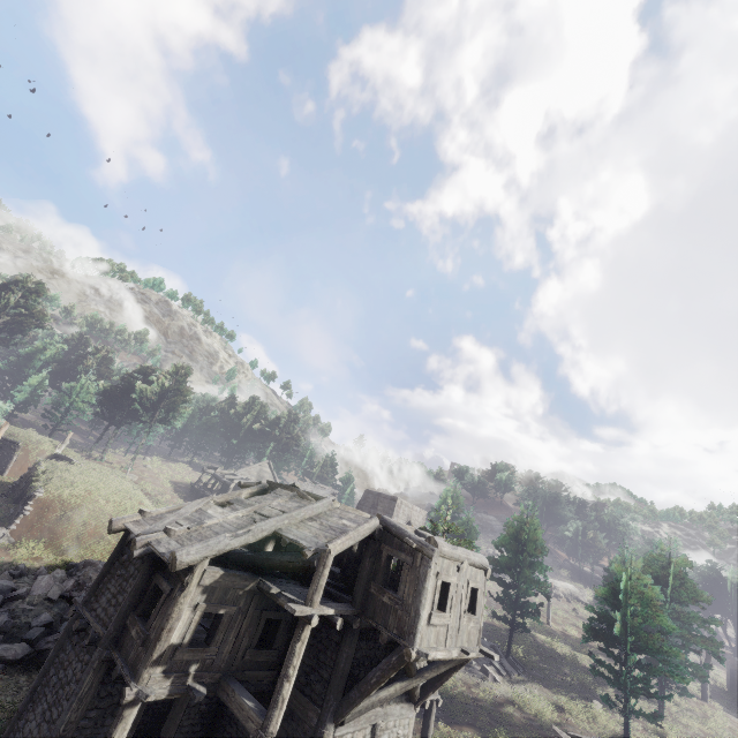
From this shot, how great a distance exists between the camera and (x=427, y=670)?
1259 centimetres

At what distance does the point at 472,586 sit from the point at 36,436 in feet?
134

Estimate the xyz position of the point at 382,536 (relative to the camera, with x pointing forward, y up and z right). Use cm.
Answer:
(1303, -593, 47)

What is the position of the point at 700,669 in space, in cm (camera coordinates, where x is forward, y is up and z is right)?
(2564, -2087, 2304)

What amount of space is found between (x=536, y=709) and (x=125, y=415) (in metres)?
48.3

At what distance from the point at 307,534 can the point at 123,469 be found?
41.5 metres

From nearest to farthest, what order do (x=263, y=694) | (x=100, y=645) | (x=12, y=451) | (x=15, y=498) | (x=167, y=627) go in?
(x=167, y=627) < (x=100, y=645) < (x=263, y=694) < (x=15, y=498) < (x=12, y=451)

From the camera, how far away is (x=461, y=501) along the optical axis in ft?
165

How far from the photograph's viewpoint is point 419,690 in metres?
13.5

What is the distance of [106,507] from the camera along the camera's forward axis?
24.8 m

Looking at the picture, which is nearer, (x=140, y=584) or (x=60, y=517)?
(x=140, y=584)

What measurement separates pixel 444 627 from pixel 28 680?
15.9 meters

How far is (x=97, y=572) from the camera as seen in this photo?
20156 mm

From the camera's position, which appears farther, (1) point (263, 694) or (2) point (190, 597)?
(1) point (263, 694)

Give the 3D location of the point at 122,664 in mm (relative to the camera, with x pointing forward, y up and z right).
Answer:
(10148, -8135, -6771)

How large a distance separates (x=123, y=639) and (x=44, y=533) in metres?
16.5

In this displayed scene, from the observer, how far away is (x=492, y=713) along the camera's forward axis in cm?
2022

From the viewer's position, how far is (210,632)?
1124 cm

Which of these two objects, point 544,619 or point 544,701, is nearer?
point 544,701

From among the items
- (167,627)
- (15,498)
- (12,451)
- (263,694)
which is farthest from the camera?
(12,451)

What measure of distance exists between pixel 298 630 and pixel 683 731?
3352 cm

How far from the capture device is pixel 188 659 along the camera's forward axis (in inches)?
413

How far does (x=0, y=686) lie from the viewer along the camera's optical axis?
13.1 m
